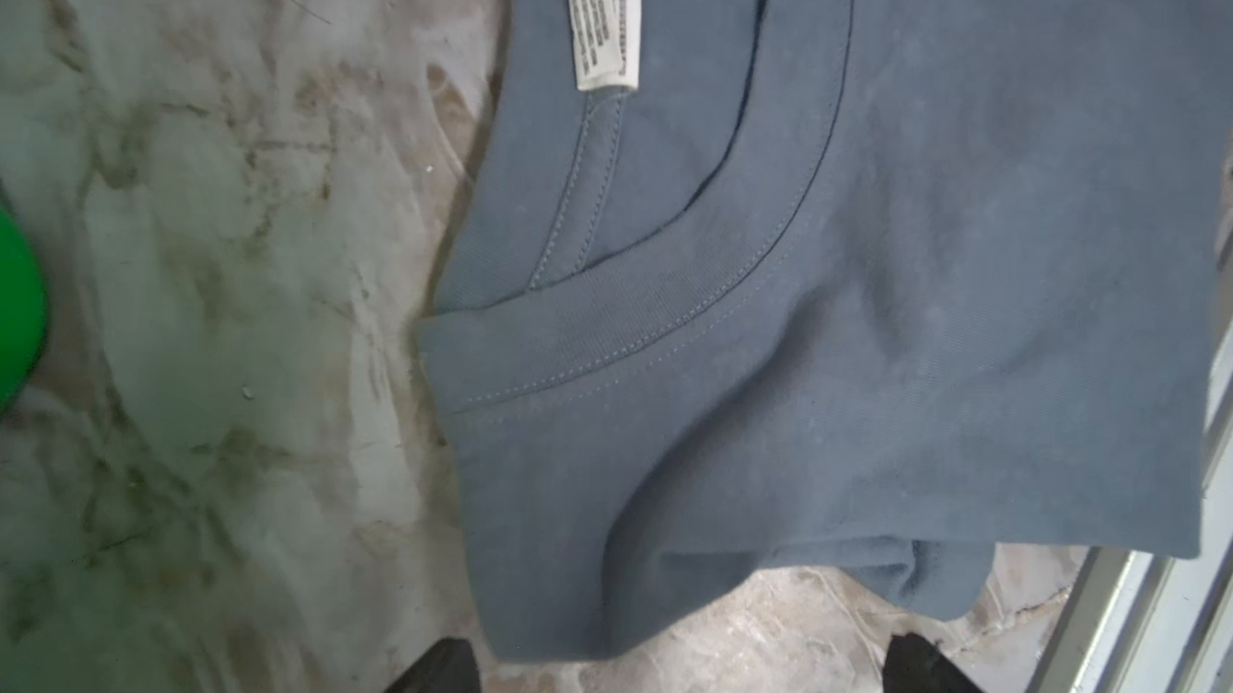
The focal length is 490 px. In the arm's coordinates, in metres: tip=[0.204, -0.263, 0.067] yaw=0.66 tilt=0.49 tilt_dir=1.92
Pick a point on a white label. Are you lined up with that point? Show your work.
White label: at (602, 27)
Spot straight below the gripper: (665, 578)
Gap right in the picture ≈ -0.016 m
Gap up in the picture ≈ 0.138 m
Picture right, in the arm's axes = (cos(yaw), sin(yaw)) = (cos(0.66), sin(0.66)) = (0.790, 0.613)
Picture up, in the arm's axes = (-sin(yaw), cos(yaw)) = (-0.613, 0.790)
Move = gap right × picture right + gap up × picture up = -0.016 × (0.790, 0.613) + 0.138 × (-0.613, 0.790) = (-0.097, 0.099) m
New position = tip + move = (0.204, -0.263) + (-0.097, 0.099) = (0.107, -0.164) m
Distance to move = √((-0.097)² + 0.099²) = 0.139 m
Lined up (within 0.02 m)? 0.139 ≥ 0.02, so no
